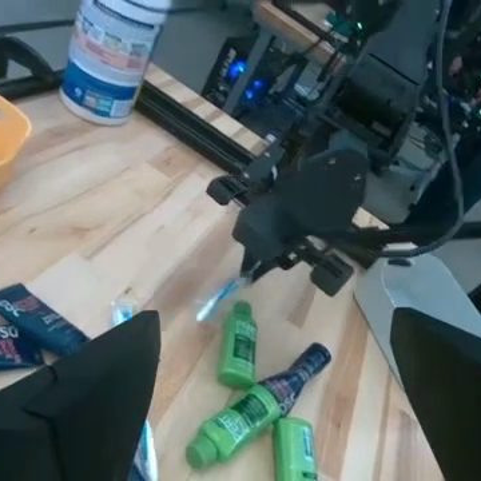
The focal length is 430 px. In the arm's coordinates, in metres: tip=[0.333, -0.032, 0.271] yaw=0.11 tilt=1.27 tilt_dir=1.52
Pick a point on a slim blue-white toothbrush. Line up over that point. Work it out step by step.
Slim blue-white toothbrush: pixel (219, 297)
Where the gripper would land: below the picture
Error right in the picture ≈ 0.099 m
Error up in the picture ≈ 0.282 m
Picture right, in the arm's axes = (cos(yaw), sin(yaw)) = (cos(0.11), sin(0.11)) = (0.994, 0.110)
Picture up, in the arm's axes = (-sin(yaw), cos(yaw)) = (-0.110, 0.994)
Move = error right × picture right + error up × picture up = 0.099 × (0.994, 0.110) + 0.282 × (-0.110, 0.994) = (0.067, 0.291) m
Target = tip + move = (0.333, -0.032) + (0.067, 0.291) = (0.400, 0.259) m
Length of the move = √(0.067² + 0.291²) = 0.299 m
Lined up to begin with (within 0.02 m)? 0.299 ≥ 0.02, so no
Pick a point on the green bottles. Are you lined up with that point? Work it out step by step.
Green bottles: pixel (239, 345)
Where the gripper would land: below the picture
Error right in the picture ≈ 0.116 m
Error up in the picture ≈ 0.205 m
Picture right, in the arm's axes = (cos(yaw), sin(yaw)) = (cos(0.11), sin(0.11)) = (0.994, 0.110)
Picture up, in the arm's axes = (-sin(yaw), cos(yaw)) = (-0.110, 0.994)
Move = error right × picture right + error up × picture up = 0.116 × (0.994, 0.110) + 0.205 × (-0.110, 0.994) = (0.093, 0.217) m
Target = tip + move = (0.333, -0.032) + (0.093, 0.217) = (0.426, 0.185) m
Length of the move = √(0.093² + 0.217²) = 0.236 m
Lined up (within 0.02 m)? 0.236 ≥ 0.02, so no
